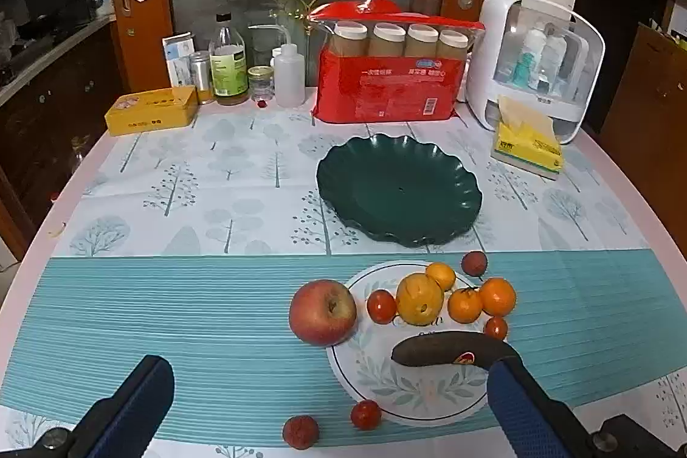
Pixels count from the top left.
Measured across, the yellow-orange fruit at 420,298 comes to 5.0 cm.
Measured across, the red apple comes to 6.6 cm.
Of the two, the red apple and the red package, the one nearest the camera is the red apple.
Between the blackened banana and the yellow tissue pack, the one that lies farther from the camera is the yellow tissue pack.
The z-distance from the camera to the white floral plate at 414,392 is 34.7 cm.
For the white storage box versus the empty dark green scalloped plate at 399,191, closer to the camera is the empty dark green scalloped plate.
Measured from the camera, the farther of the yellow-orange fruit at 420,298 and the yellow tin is the yellow tin.
